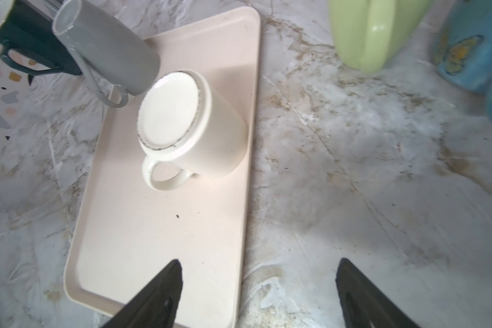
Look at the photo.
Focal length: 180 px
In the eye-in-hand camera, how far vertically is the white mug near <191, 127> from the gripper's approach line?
Up 0.046 m
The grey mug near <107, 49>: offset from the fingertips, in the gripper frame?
Left 0.203 m / up 0.105 m / forward 0.215 m
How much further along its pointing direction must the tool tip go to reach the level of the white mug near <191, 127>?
0.080 m
